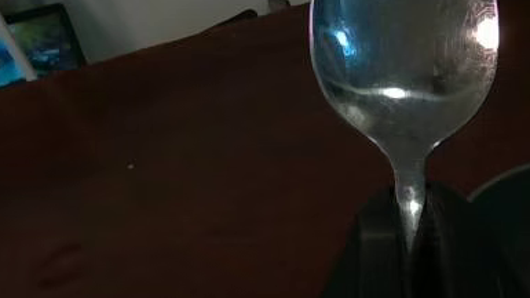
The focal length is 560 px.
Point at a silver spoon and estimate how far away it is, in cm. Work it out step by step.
Location: (404, 0)
Edges: (310, 48), (497, 48)
Size in pixels = 497 − 310 = 187 px
Real size ≈ 4.2 cm
Distance = focal length × real size ÷ size in pixels = 560 × 4.2 ÷ 187 = 12.6 cm
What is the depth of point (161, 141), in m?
0.406
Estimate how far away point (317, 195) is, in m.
0.330
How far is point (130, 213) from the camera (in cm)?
35.3
